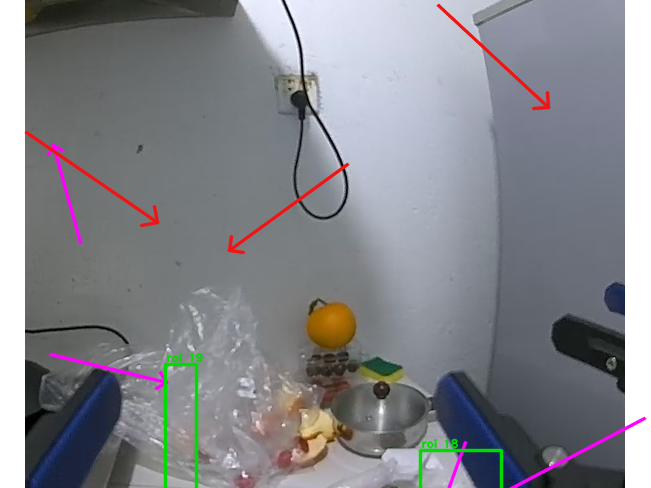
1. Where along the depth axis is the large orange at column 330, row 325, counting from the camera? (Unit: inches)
27.6
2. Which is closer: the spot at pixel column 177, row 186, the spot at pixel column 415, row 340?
spot at pixel column 177, row 186
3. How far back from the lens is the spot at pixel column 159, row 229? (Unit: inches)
27.5
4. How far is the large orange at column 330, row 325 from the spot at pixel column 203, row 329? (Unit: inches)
10.5
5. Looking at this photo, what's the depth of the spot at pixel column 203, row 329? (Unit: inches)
20.0
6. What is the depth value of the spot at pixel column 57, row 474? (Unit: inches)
2.3
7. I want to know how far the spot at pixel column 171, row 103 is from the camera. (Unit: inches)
27.0
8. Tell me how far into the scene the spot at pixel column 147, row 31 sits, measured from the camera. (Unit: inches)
25.6
